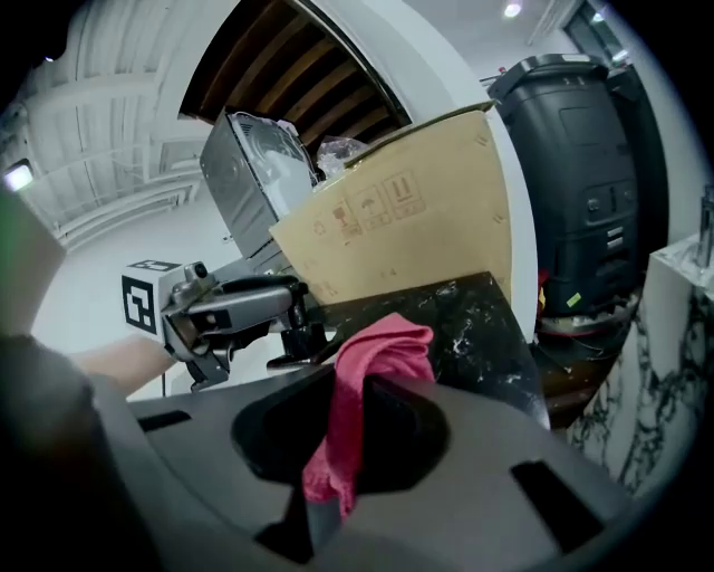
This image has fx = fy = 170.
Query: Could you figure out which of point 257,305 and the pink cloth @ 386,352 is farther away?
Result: Point 257,305 is deeper.
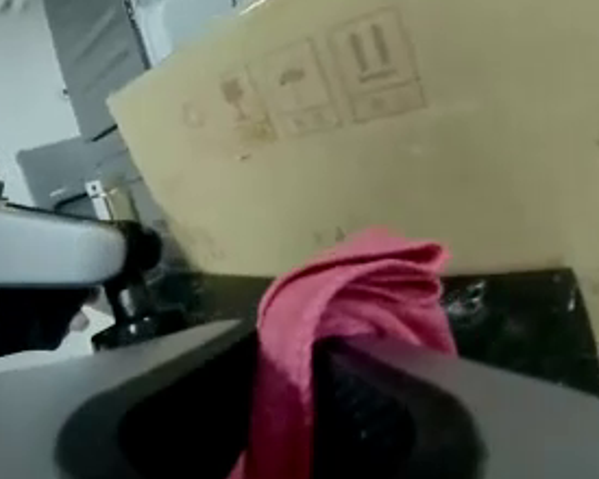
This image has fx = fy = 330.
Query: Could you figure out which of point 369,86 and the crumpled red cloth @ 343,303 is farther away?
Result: Point 369,86 is deeper.
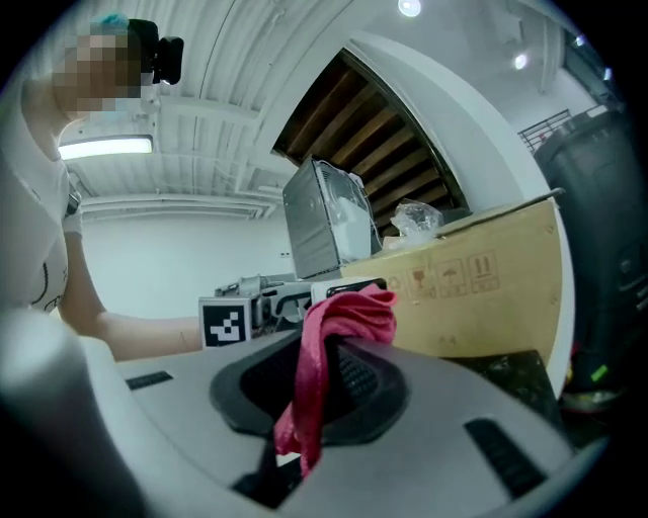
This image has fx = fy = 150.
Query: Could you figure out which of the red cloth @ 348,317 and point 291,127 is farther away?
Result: Point 291,127 is deeper.
